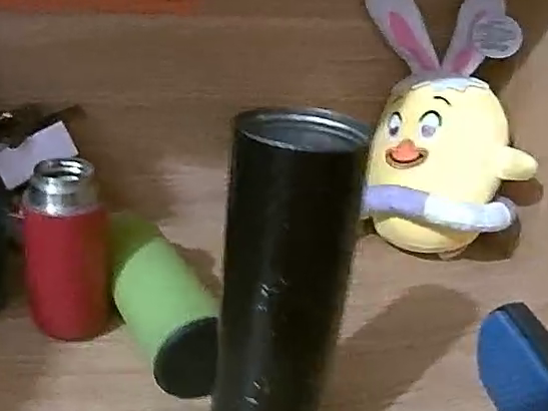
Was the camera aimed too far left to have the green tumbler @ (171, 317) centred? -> no
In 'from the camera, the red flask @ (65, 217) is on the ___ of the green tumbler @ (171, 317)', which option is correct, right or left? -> left
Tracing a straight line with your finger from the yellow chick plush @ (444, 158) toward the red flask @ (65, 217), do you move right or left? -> left
